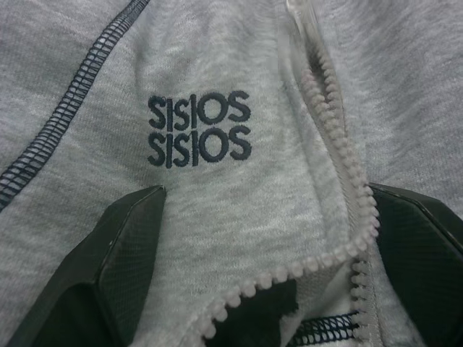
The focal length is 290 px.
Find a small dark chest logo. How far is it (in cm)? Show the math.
Pixel: (181, 148)
Opposite edges: (151, 132), (247, 127)
Size in the image = sqrt((247 - 151)^2 + (132 - 127)^2) = 96 px
Actual size ≈ 3.4 cm
Distance from the camera = focal length * actual size / size in the image = 290 * 3.4 / 96 = 10.3 cm
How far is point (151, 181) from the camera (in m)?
0.101
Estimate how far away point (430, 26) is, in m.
0.103
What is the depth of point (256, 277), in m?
0.075
